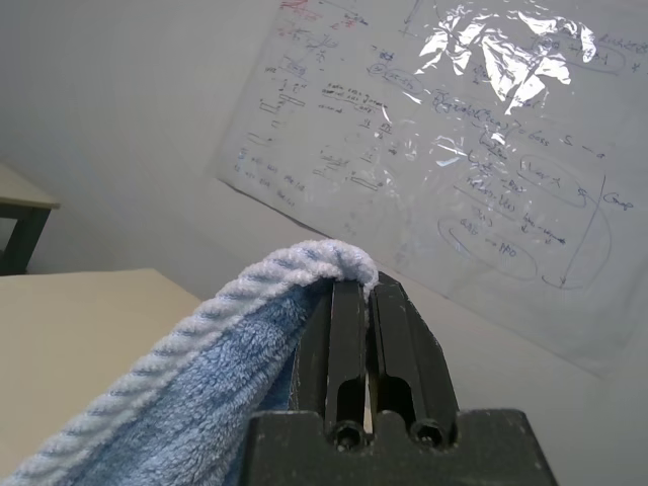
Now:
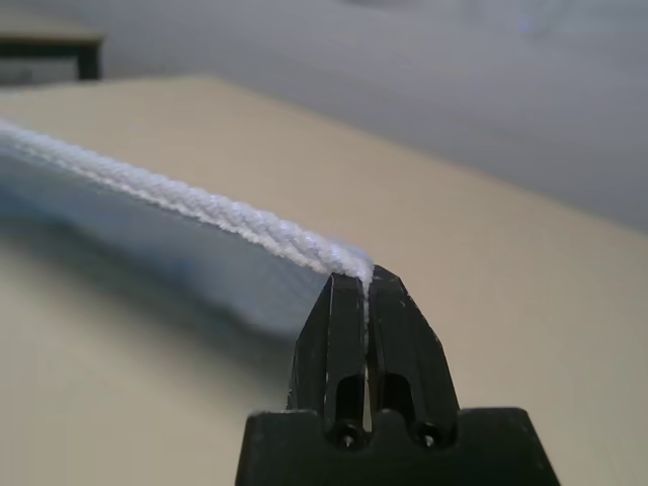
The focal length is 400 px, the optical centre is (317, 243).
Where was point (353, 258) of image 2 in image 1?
moved
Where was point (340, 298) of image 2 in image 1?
on the gripper
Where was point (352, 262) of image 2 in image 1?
moved
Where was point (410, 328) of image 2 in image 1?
on the gripper
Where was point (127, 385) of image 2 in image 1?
out of view
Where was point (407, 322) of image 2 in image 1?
on the gripper
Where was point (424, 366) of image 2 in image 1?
on the gripper
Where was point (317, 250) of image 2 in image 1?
moved
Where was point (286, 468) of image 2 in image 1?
on the gripper
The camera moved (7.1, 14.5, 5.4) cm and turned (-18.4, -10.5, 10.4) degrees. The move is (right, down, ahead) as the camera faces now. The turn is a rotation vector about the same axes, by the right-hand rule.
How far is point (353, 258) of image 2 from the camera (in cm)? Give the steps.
In image 1: it moved, so can't triangulate
Estimated depth ≈ 12.5 cm
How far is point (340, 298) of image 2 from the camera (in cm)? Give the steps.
In image 1: it moves with the camera, so can't triangulate
Estimated depth ≈ 10.6 cm
